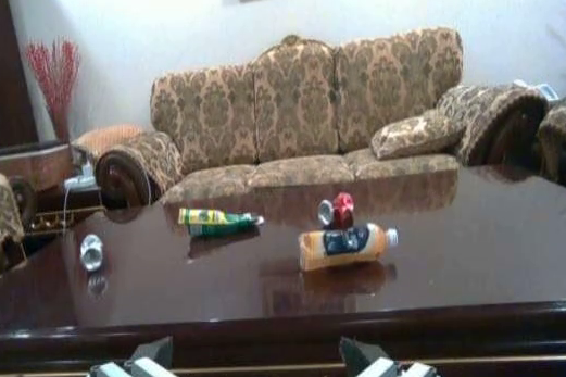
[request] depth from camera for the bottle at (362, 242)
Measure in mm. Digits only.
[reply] 773
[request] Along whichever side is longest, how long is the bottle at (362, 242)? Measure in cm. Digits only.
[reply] 22.0
